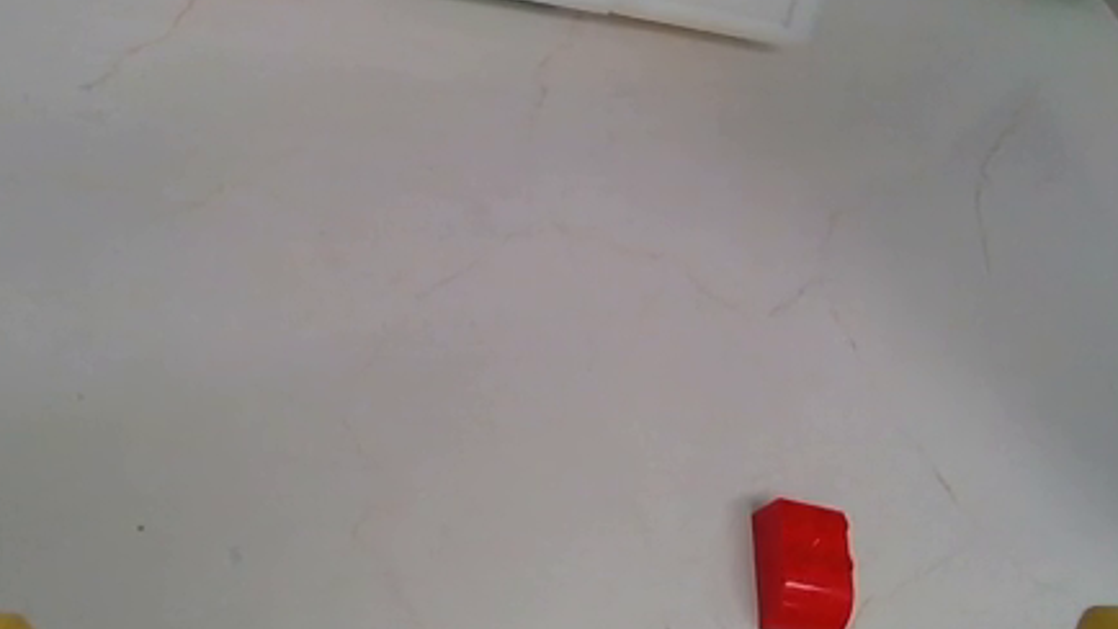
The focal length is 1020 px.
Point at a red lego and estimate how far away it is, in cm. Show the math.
Location: (802, 545)
Endpoints: (756, 569), (853, 569)
Size in the image = 853 - 756 = 97 px
True size ≈ 3.8 cm
Depth = focal length · true size / size in the image = 1020 · 3.8 / 97 = 40.0 cm
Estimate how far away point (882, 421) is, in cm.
45.6
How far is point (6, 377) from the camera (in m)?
0.32
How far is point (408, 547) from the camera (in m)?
0.34
